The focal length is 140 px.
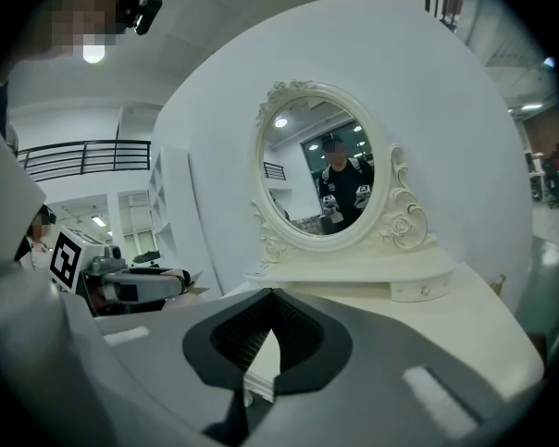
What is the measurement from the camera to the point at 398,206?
1.118 feet

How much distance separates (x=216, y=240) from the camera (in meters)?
1.00

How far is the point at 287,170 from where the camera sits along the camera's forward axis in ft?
1.85

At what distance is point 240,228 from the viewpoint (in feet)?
2.62

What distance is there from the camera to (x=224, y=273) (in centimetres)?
102.5

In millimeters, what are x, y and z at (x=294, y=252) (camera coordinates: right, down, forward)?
(64, 119, 574)

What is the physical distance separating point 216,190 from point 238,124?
1.461ft

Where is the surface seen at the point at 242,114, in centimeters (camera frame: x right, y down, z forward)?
(-19.7, -59.4, 63.3)

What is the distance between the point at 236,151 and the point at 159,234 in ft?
4.58

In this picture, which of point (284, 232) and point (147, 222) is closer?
point (284, 232)

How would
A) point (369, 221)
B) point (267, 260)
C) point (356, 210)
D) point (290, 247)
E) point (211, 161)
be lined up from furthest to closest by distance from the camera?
1. point (211, 161)
2. point (267, 260)
3. point (290, 247)
4. point (356, 210)
5. point (369, 221)

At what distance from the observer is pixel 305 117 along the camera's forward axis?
0.47 m

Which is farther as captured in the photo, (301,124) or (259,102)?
(259,102)

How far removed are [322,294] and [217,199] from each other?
0.83 metres

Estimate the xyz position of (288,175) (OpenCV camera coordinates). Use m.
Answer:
(0.037, -0.201, 0.566)

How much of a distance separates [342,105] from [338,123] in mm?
63

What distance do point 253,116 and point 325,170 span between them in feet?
1.55

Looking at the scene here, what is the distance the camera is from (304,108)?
0.46 m

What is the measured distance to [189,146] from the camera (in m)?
1.08

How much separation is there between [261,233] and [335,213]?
0.34 metres

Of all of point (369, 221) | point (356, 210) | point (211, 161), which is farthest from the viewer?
point (211, 161)

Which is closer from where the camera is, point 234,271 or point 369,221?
point 369,221

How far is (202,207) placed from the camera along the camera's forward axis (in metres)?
1.05
